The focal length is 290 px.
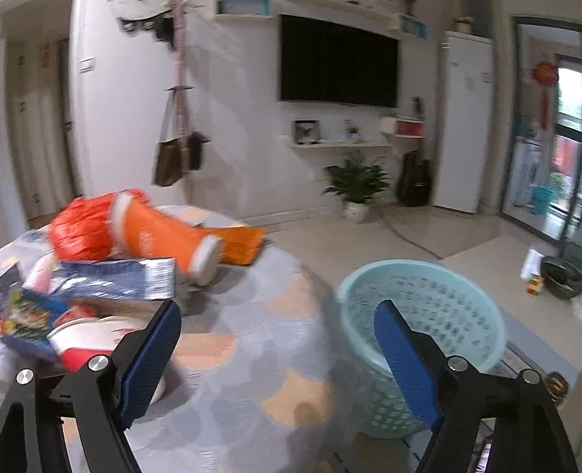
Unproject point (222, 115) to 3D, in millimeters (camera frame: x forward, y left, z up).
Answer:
(1667, 430, 766)

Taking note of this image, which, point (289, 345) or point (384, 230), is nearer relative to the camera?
point (289, 345)

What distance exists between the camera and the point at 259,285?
0.29 m

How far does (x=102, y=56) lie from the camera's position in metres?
1.17

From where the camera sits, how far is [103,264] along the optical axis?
20.6 centimetres

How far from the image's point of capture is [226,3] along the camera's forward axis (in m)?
1.30

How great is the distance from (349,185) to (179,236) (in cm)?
187.5

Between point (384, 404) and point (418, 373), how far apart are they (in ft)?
1.10

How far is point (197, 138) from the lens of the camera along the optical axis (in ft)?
4.71

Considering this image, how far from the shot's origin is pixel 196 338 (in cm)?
22.5

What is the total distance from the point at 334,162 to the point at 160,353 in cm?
217.1

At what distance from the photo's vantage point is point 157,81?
1381 mm

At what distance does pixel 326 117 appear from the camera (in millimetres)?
1951

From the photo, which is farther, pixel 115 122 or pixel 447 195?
pixel 447 195

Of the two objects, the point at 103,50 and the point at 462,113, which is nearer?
the point at 103,50

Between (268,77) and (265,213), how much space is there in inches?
38.05

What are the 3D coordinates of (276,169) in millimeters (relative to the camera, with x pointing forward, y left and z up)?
(1977, 100, 468)

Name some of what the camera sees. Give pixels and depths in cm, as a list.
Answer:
- pale turquoise basket [421,302]: 48.3 cm
